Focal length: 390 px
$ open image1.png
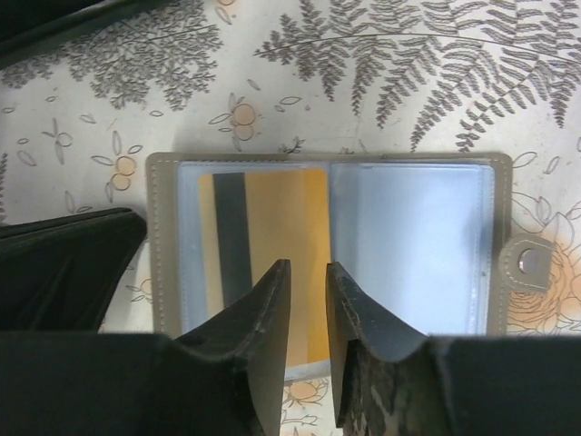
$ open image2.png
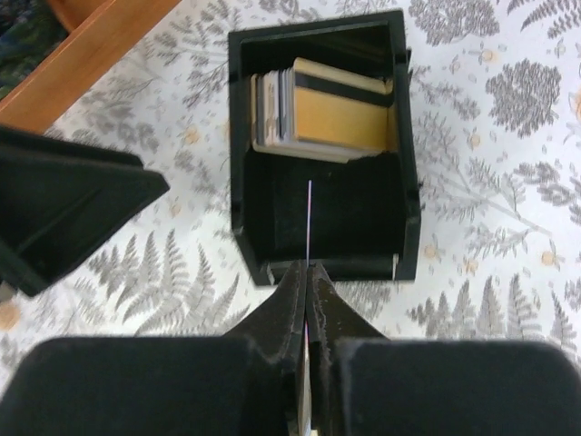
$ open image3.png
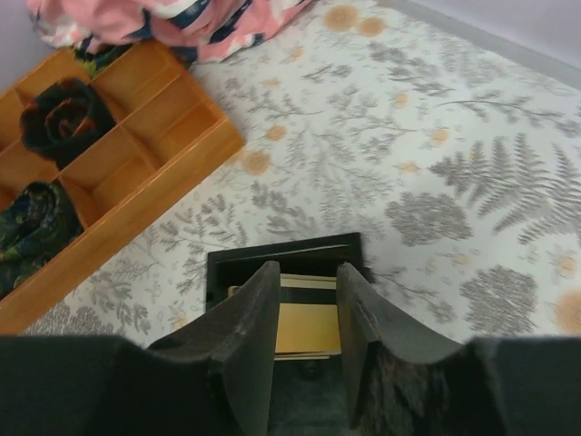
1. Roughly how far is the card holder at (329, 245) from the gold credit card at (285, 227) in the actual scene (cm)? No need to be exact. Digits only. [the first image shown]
2
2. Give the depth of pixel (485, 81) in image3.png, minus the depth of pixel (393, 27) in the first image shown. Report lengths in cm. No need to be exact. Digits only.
20
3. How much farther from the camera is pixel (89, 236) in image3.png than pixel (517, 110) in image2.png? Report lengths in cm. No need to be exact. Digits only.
8
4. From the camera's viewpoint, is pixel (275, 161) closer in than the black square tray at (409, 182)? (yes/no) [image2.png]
No
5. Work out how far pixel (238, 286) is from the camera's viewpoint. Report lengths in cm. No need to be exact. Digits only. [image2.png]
33
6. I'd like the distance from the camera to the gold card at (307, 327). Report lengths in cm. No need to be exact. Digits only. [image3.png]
29
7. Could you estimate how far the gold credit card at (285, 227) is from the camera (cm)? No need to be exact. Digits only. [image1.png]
16
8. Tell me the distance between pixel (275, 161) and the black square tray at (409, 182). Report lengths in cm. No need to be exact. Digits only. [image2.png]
13
